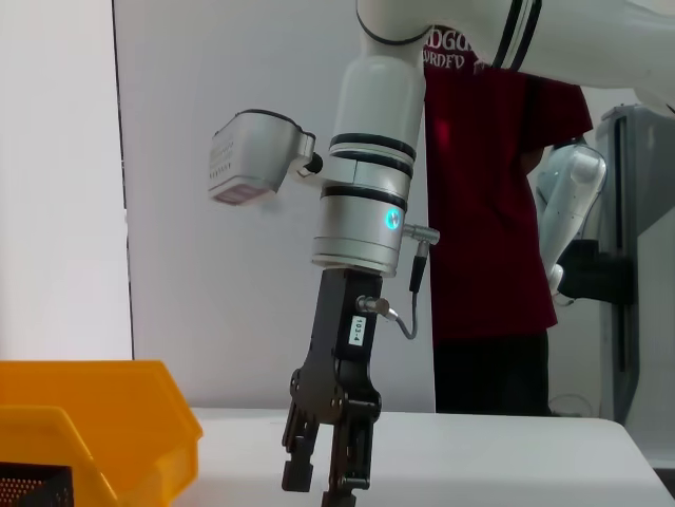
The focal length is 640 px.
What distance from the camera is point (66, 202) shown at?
2.398 ft

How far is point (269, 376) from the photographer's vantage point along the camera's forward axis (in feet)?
2.76

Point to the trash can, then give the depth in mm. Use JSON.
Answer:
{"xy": [127, 423], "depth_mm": 541}

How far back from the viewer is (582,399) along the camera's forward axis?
2.01 meters

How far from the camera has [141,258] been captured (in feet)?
2.81

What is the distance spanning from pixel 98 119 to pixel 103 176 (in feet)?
0.23

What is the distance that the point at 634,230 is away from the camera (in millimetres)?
1796

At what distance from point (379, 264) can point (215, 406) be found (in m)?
0.50

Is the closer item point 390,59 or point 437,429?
point 390,59

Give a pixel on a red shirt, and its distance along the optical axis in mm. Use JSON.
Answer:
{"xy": [484, 190], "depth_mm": 977}

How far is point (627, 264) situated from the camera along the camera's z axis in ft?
5.97

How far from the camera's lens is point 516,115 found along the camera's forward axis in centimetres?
97.8

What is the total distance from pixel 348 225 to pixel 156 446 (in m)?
0.26

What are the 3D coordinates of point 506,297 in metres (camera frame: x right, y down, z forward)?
(0.272, 0.064, 0.993)

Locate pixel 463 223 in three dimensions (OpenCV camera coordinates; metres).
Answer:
(0.201, -0.050, 0.973)

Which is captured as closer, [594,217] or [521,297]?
[521,297]

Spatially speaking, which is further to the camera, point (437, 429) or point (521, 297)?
point (521, 297)

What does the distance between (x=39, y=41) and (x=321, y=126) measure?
0.33 m

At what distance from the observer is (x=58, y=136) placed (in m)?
0.72
